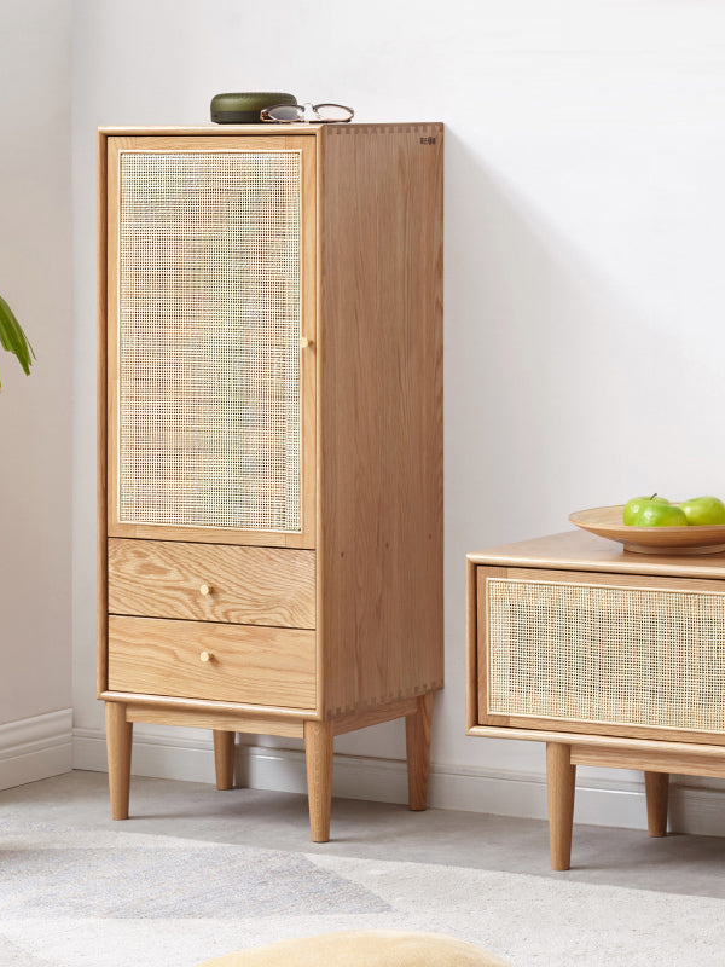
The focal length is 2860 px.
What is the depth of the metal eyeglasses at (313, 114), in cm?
545.1
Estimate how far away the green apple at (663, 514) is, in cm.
483.7
